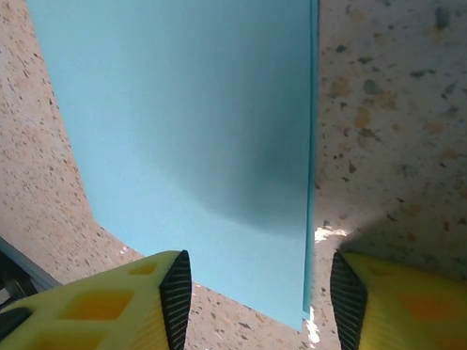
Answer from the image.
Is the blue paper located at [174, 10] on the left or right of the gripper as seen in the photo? For the blue paper, it's left.
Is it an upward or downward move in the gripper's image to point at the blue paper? Looks like up.
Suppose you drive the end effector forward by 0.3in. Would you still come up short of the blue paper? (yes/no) Yes
